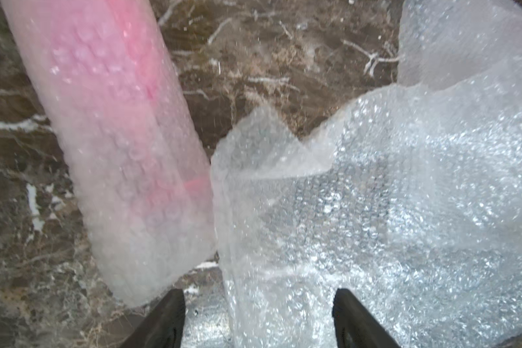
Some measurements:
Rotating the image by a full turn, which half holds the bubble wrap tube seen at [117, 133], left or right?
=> left
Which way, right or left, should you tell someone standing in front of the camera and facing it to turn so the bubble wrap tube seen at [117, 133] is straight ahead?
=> right
